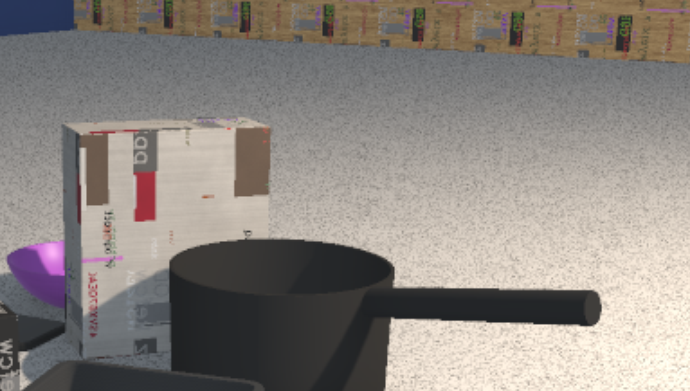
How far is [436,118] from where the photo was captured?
2.48 m

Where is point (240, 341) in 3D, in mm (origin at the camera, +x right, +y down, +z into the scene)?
(-73, 102, 856)

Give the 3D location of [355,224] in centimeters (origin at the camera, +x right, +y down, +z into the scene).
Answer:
(1.2, 3.5, 151.2)

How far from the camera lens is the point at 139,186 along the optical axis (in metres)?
0.97

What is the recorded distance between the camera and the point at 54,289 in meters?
1.08

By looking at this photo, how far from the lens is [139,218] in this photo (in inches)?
38.33

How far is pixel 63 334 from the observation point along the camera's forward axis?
3.411ft

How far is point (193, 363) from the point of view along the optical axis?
88.2cm

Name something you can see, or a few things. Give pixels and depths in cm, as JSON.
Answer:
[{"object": "pot", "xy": [321, 334], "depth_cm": 85.8}, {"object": "box", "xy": [150, 218], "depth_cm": 97.8}]

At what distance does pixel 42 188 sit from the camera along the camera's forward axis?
1.66 m

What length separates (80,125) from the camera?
98.7 centimetres
